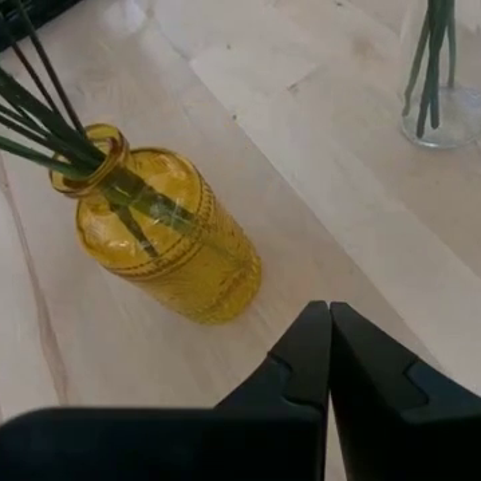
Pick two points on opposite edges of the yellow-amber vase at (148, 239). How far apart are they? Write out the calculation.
Physical span: about 5.7 cm
Edge pixels: (121, 275), (200, 175)
Span in the image = sqrt((200 - 121)^2 + (275 - 175)^2) = 127 px
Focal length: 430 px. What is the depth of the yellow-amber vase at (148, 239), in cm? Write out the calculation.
Distance = focal length * physical span / span in the image = 430 * 5.7 / 127 = 19.3 cm
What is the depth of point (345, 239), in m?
0.266
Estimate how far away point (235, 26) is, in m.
0.394
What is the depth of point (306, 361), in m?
0.072
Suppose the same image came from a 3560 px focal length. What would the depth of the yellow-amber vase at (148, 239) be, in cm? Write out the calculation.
Distance = focal length * physical span / span in the image = 3560 * 5.7 / 127 = 159.8 cm
